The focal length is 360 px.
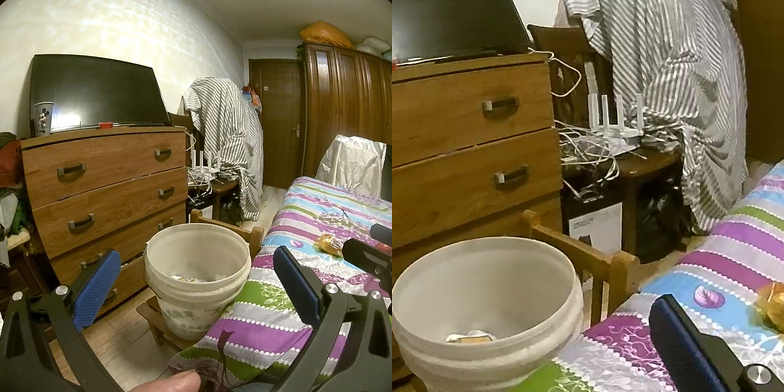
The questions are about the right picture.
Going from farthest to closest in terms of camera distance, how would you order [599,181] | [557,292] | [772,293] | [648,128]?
[648,128]
[599,181]
[557,292]
[772,293]

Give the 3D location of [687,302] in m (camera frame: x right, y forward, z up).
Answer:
(0.124, 0.409, -0.125)

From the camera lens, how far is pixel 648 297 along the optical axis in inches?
17.03

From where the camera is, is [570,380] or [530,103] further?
[530,103]

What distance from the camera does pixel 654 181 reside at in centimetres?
128.5

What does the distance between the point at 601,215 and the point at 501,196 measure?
0.386 metres

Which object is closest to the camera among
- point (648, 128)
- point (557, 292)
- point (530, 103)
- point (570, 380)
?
point (570, 380)

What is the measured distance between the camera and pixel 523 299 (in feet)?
1.757

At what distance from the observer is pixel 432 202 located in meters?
0.752

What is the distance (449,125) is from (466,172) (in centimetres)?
11.9

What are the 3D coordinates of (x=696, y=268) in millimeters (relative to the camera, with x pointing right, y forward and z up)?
(153, 477, -97)

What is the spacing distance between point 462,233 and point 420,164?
0.690ft

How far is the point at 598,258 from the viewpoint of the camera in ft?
1.616

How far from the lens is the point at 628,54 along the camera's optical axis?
1.397 m

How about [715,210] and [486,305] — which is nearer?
[486,305]

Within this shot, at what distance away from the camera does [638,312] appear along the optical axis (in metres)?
0.394

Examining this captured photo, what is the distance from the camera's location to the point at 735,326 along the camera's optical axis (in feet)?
1.197

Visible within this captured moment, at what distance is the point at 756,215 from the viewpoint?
609mm

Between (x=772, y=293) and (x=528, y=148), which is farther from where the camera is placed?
(x=528, y=148)

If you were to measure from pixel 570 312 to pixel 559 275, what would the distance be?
0.331 ft

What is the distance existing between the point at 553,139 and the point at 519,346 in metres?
0.714

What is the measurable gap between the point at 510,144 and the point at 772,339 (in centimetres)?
72.7

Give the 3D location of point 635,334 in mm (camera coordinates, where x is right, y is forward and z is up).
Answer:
(55, 359, -144)
